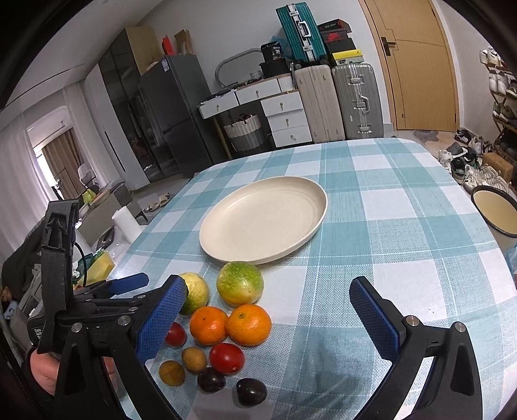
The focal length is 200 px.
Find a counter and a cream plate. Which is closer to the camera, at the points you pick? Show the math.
Counter: at (404, 206), depth ≈ 24.4 cm
Cream plate: at (263, 219), depth ≈ 31.4 cm
Comparison: 24.4 < 31.4
Answer: counter
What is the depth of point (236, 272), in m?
0.194
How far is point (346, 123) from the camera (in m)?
1.459
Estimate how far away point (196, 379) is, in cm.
14.6
